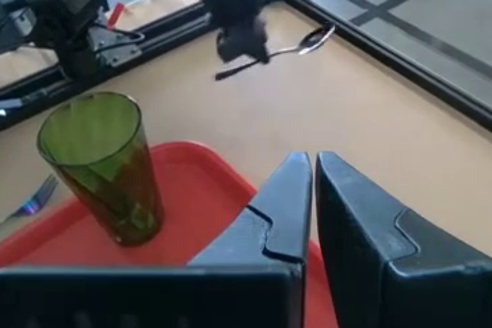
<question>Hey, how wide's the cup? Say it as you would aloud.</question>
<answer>eighty-one millimetres</answer>
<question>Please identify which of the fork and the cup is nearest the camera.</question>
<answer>the cup</answer>
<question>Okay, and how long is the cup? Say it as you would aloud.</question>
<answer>one hundred fifty-eight millimetres</answer>
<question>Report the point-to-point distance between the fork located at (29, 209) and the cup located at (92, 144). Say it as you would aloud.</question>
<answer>one hundred seventy millimetres</answer>
